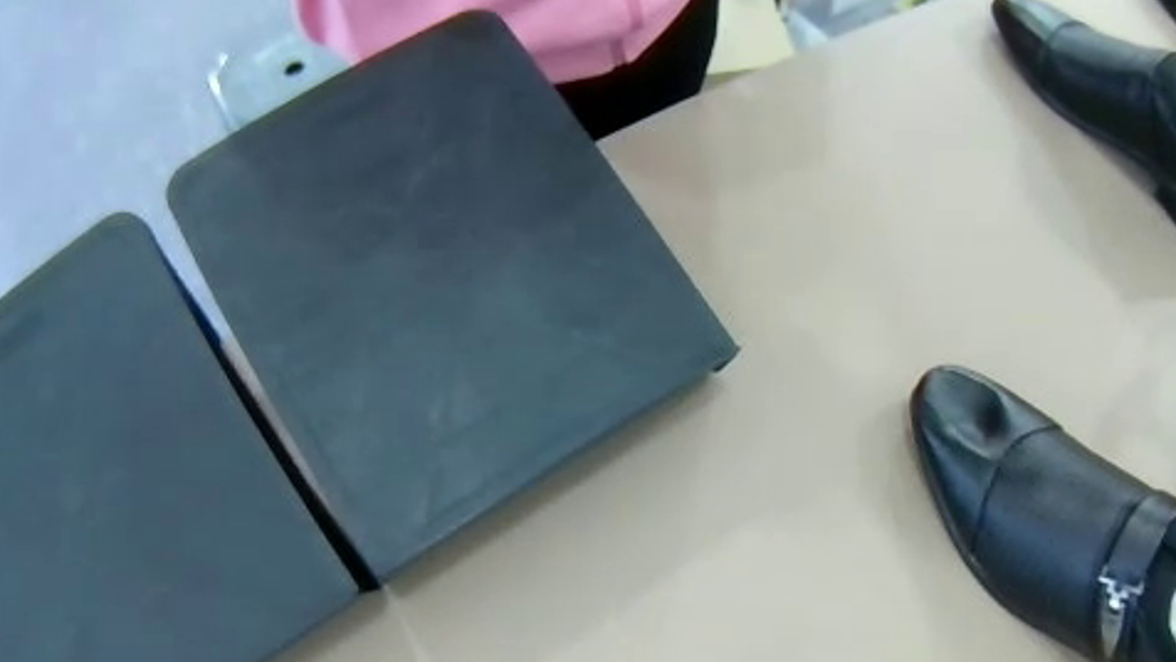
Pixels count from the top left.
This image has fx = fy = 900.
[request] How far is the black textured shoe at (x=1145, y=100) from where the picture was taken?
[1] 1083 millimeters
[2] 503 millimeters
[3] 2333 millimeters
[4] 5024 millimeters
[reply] [2]
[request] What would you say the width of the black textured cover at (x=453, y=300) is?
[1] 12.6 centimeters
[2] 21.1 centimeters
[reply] [2]
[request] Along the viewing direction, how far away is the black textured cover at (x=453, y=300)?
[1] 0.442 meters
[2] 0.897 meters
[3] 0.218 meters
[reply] [1]
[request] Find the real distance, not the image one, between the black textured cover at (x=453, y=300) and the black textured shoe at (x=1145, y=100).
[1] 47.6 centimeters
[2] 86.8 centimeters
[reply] [1]
